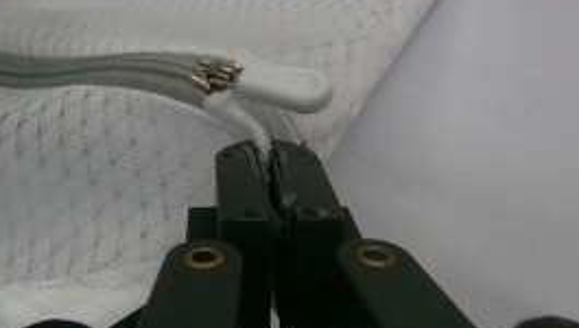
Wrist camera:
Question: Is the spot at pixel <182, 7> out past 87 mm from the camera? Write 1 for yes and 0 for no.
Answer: 1

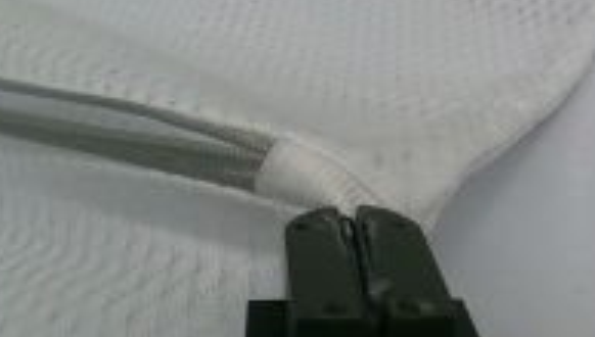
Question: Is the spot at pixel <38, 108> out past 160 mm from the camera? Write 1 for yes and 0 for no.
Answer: 1

